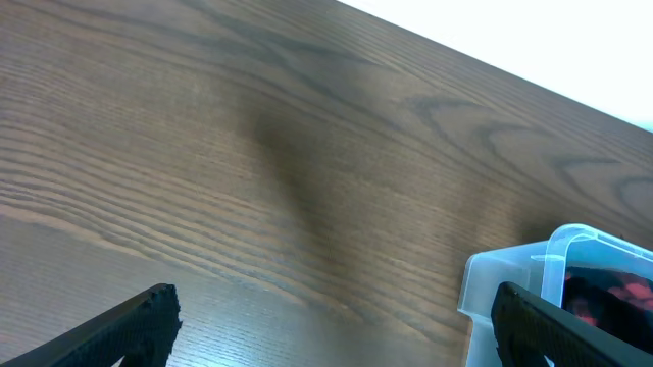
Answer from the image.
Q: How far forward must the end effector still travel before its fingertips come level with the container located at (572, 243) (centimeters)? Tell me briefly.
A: About 14.0 cm, forward only.
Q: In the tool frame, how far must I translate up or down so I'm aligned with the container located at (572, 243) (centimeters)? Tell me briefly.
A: Move the gripper 8.2 cm down.
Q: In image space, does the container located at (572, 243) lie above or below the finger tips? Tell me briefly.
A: The container located at (572, 243) appears above the finger tips in the image.
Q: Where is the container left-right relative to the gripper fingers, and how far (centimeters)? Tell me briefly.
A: 19.1 cm right, approximately.
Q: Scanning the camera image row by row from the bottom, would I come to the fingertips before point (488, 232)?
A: Yes.
